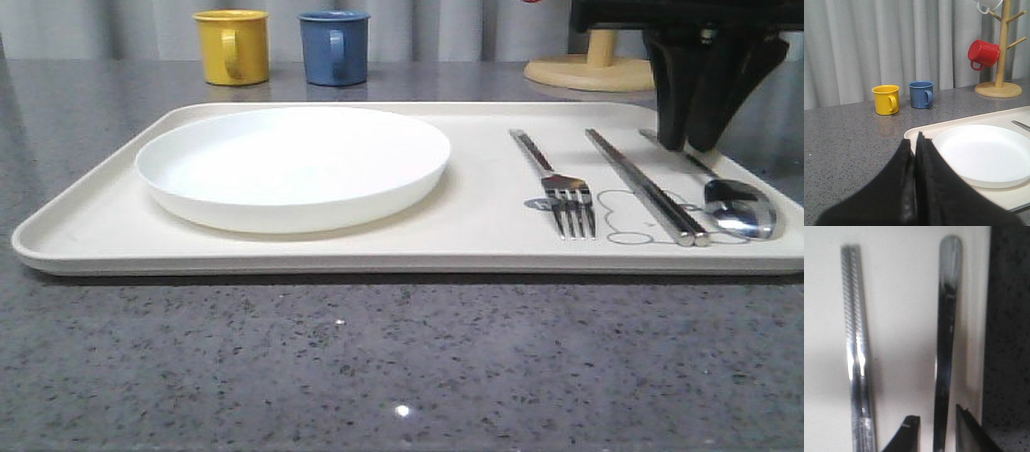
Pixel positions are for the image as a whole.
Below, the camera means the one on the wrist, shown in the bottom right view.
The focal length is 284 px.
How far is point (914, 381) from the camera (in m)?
0.138
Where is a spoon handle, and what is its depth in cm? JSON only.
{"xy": [947, 330], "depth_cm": 13.0}
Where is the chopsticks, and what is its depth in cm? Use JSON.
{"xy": [858, 341], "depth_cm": 13.2}
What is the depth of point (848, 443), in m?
0.147
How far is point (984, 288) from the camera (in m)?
0.121
